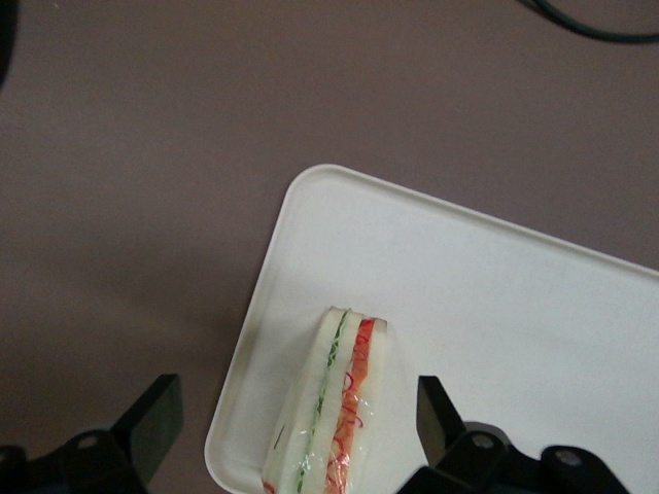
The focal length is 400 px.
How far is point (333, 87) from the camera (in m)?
0.320
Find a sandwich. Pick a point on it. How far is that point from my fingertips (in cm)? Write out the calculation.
Where the fingertips would meet: pixel (302, 380), depth ≈ 16.3 cm
Sandwich: pixel (336, 411), depth ≈ 25.3 cm
Forward = object depth − fingertip depth = 25.3 − 16.3 = 9.0 cm
Right of the fingertips ≈ 1.5 cm
Down from the fingertips ≈ 4.9 cm
Total distance = √(forward² + right² + down²) = √(9.0² + 1.5² + 4.9²) = 10.4 cm
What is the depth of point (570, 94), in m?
0.322
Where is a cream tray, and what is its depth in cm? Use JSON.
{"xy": [494, 298], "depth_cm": 32.0}
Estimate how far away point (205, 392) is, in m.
0.317
